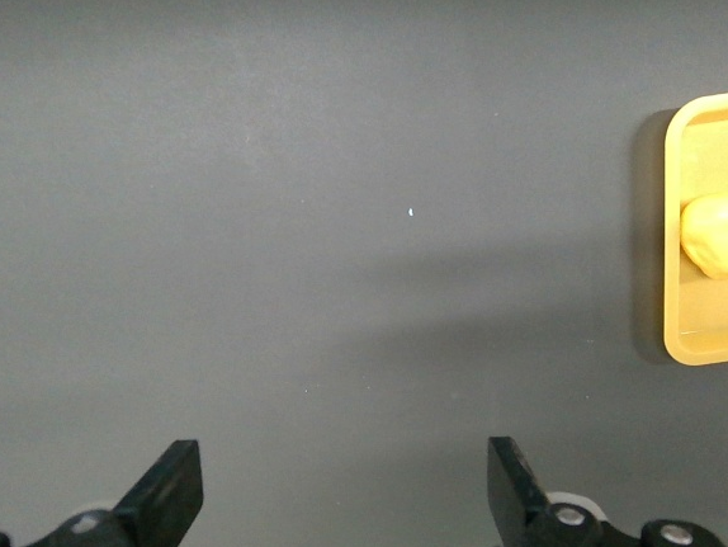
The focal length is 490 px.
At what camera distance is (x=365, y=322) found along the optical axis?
509 millimetres

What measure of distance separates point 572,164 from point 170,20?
15.62 inches

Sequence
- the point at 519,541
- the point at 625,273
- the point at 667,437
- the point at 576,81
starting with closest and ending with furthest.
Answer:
the point at 519,541, the point at 576,81, the point at 625,273, the point at 667,437

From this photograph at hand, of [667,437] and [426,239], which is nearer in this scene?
[426,239]

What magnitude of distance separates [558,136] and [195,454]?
441mm

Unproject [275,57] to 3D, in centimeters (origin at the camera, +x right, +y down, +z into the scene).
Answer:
(-8.0, -19.7, 45.4)

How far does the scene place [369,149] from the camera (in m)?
0.47

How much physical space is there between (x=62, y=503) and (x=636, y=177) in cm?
71.0

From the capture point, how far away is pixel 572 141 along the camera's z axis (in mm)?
470

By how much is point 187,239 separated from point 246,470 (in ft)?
0.86

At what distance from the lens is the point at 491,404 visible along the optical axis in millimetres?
530

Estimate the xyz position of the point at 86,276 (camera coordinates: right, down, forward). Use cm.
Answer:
(-27.9, 0.3, 49.9)

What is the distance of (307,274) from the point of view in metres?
0.50

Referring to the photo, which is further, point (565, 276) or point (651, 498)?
point (651, 498)

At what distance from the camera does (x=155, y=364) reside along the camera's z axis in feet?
1.70

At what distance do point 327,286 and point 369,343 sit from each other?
0.246ft

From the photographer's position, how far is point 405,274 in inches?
19.63

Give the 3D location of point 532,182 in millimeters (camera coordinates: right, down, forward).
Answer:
(165, -89, 478)

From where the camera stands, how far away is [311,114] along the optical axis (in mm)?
465

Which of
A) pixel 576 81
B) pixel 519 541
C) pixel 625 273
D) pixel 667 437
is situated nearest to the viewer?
pixel 519 541

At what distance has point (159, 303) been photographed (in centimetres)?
50.5

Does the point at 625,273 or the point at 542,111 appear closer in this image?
the point at 542,111

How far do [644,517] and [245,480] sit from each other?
1.538ft
